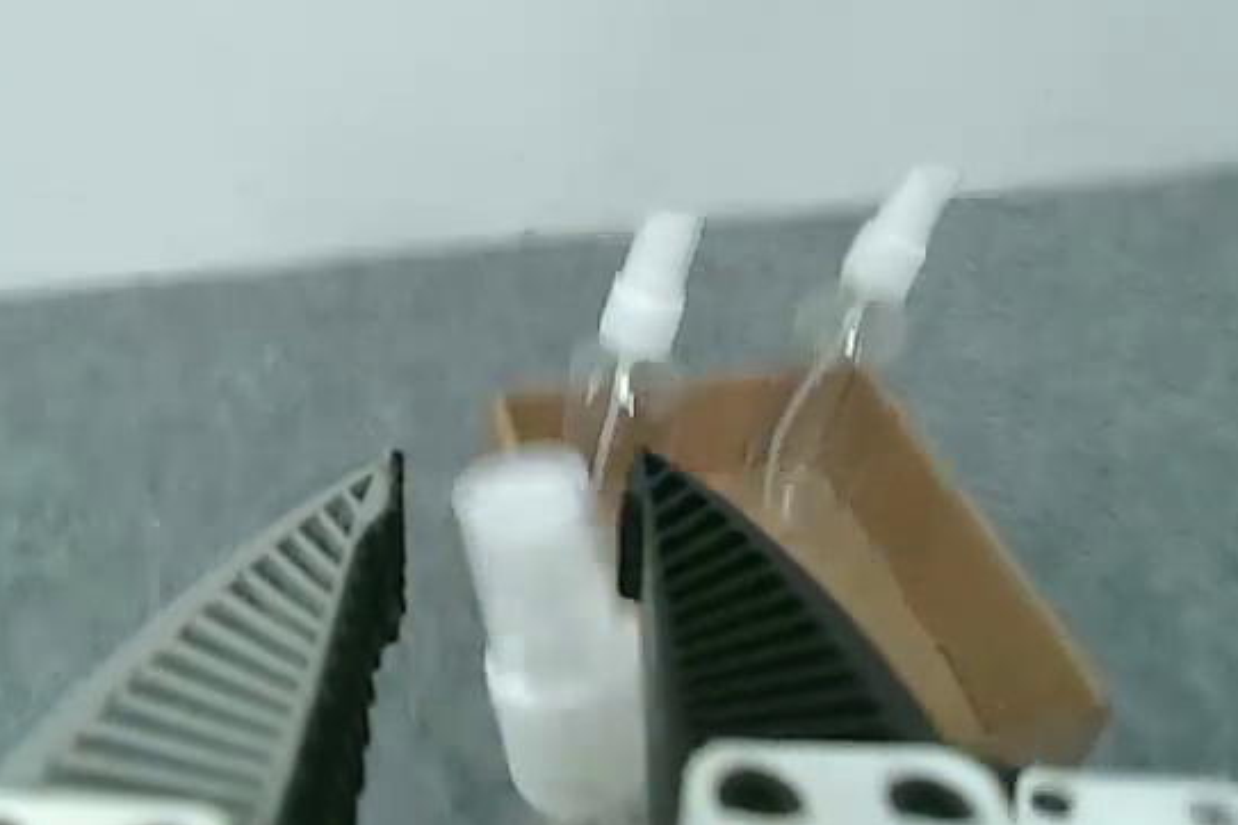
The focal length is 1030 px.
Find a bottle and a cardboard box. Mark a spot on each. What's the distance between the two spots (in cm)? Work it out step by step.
Bottle: pixel (851, 320), depth ≈ 36.9 cm
Cardboard box: pixel (906, 557), depth ≈ 37.1 cm
Gap across the image ≈ 8.7 cm
Depth gap = 37.1 - 36.9 = 0.2 cm
Straight-line distance = √(gap across the image² + depth gap²) = √(8.7² + 0.2²) = 8.7 cm
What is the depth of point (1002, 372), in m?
0.480
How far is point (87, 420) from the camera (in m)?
0.416
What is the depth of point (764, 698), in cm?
8.6
